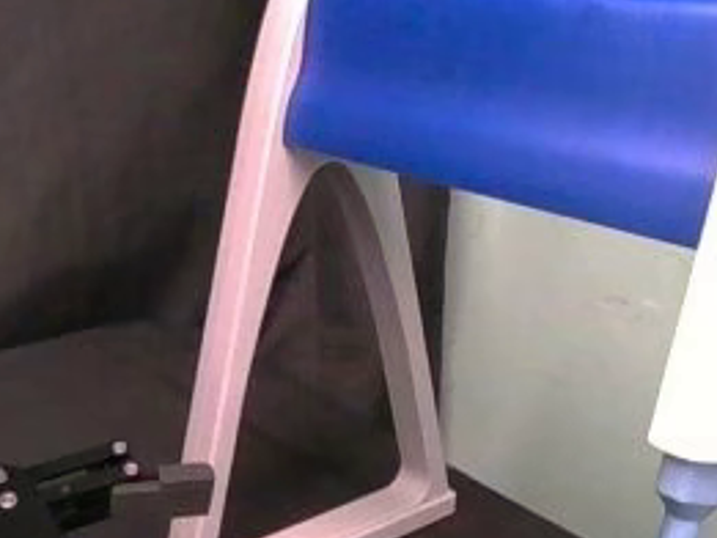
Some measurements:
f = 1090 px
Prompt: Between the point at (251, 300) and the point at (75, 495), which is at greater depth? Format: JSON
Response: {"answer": "point at (251, 300)"}

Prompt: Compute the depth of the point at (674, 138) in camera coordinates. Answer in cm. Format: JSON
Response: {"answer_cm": 30.9}

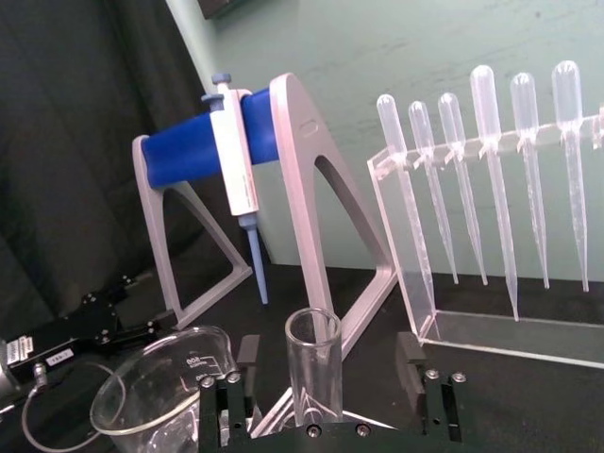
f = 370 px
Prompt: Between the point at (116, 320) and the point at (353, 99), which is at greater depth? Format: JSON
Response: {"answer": "point at (353, 99)"}

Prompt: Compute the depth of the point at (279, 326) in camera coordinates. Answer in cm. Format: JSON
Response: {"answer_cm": 49.3}

